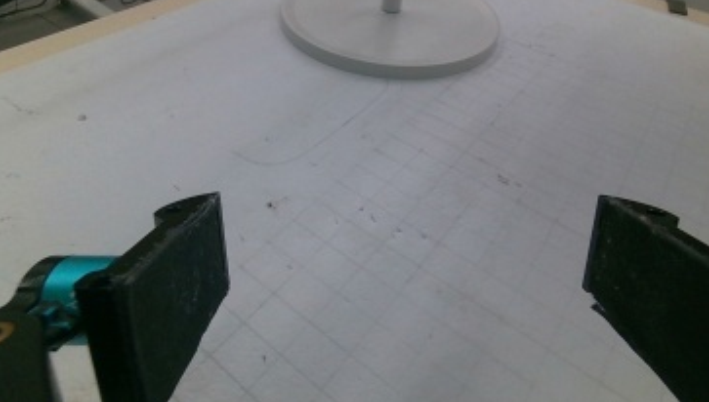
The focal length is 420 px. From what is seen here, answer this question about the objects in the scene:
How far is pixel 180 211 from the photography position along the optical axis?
0.291 ft

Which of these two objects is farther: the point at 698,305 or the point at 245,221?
the point at 245,221

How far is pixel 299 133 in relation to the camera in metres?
0.288

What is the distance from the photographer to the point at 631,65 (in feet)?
1.255

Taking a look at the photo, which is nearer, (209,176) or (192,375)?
(192,375)

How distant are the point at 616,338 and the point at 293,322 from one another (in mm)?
154

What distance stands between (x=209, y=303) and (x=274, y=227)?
14.4 centimetres

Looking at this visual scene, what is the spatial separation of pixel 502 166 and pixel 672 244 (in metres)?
0.215

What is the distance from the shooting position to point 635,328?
78 millimetres

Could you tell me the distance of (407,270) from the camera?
0.220 metres

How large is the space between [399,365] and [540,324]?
0.073 m

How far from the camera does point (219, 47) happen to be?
1.173 ft

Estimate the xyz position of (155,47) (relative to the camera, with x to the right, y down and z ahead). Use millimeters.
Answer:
(-167, -128, 352)

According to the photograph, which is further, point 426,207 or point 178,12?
point 178,12

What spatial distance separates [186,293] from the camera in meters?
0.080

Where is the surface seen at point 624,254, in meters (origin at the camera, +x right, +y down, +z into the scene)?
(0.053, 0.011, 0.082)

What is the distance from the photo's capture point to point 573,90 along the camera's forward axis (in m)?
0.345

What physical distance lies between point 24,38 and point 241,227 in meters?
1.727

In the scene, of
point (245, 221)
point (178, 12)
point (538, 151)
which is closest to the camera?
point (245, 221)

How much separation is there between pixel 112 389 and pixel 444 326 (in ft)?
0.523

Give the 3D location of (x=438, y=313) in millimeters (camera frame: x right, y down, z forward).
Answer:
(41, 54, 205)

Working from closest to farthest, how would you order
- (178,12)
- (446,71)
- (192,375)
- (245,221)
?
(192,375), (245,221), (446,71), (178,12)

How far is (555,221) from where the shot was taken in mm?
248
